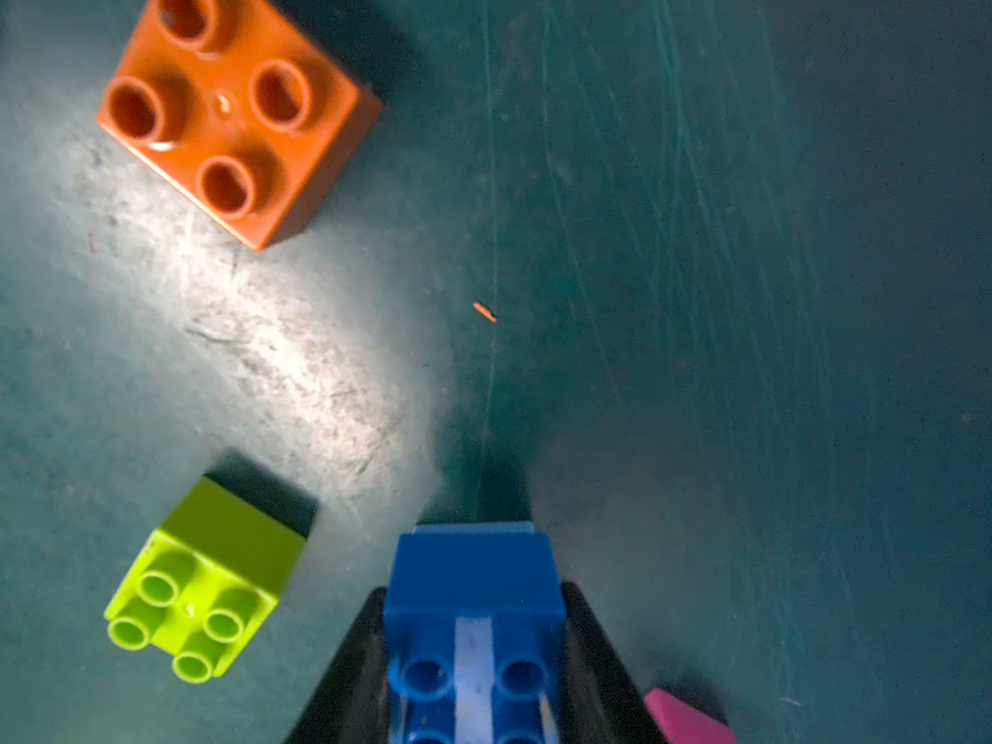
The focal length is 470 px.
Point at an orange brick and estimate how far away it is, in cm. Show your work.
Pixel: (236, 109)
Edge pixels: (167, 179), (293, 24)
Apparent size = √((293 − 167)² + (179 − 24)²) = 200 px
Actual size ≈ 3.1 cm
Depth = focal length × actual size ÷ apparent size = 470 × 3.1 ÷ 200 = 7.3 cm
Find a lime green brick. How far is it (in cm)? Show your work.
Pixel: (195, 601)
Edge pixels: (142, 549), (261, 623)
Apparent size = √((261 − 142)² + (623 − 549)²) = 140 px
Actual size ≈ 3.1 cm
Depth = focal length × actual size ÷ apparent size = 470 × 3.1 ÷ 140 = 10.4 cm
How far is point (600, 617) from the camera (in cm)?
13.2
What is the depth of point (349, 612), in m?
0.133
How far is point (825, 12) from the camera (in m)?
0.083
